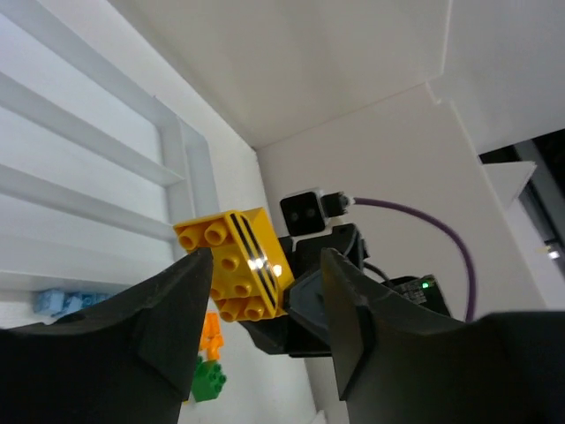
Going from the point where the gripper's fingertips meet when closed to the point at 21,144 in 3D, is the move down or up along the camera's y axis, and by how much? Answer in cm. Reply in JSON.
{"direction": "up", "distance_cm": 7.8}

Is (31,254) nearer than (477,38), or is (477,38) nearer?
(31,254)

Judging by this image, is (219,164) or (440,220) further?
(440,220)

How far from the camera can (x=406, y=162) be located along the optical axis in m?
0.880

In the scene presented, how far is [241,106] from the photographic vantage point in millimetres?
837

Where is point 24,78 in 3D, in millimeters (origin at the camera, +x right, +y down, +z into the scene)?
(-242, -129, 318)

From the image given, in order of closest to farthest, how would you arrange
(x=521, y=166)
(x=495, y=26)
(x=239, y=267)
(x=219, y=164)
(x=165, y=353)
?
(x=165, y=353) → (x=239, y=267) → (x=219, y=164) → (x=495, y=26) → (x=521, y=166)

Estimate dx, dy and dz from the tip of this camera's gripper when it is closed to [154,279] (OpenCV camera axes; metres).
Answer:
(-0.034, 0.003, -0.045)

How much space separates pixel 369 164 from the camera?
0.912 metres

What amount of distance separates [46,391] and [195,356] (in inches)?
3.05

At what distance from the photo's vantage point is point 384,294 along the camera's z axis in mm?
92

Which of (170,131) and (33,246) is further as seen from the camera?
(170,131)

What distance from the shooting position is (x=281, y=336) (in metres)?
0.257

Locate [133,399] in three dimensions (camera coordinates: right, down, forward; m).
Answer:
(-0.032, 0.039, 0.074)

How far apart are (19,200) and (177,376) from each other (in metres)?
0.259

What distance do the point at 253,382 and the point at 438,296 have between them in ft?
1.210

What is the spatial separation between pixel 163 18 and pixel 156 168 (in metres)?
0.309

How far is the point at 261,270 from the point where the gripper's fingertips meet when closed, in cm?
3.3

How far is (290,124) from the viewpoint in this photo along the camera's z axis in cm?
95.1

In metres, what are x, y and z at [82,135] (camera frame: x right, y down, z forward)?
(-0.203, -0.082, 0.344)

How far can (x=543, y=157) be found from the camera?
3.294m

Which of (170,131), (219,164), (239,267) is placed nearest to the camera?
(239,267)

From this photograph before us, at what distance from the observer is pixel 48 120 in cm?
31.6

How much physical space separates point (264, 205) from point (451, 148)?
0.491 meters

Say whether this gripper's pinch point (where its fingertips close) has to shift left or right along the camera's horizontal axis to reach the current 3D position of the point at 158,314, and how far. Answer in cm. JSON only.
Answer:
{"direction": "left", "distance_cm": 2.6}

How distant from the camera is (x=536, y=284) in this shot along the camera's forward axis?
739 mm

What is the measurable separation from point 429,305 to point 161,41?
602mm
